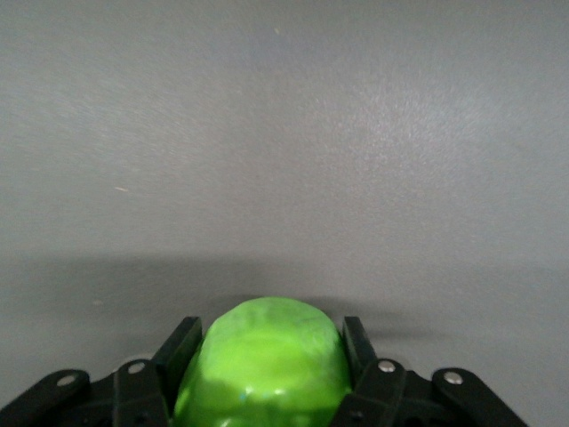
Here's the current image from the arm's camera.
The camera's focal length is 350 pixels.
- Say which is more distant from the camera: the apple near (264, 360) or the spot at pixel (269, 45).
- Farther: the spot at pixel (269, 45)
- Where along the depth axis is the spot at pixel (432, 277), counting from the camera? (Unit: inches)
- 7.1 inches, roughly.
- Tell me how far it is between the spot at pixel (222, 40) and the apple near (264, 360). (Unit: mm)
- Somewhere around 156 millimeters.
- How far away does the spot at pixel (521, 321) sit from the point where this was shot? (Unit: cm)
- It's about 18.2 centimeters away.
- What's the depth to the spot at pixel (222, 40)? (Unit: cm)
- The spot at pixel (222, 40) sits about 17.9 centimeters away.
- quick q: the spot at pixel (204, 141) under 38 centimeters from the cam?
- Yes.
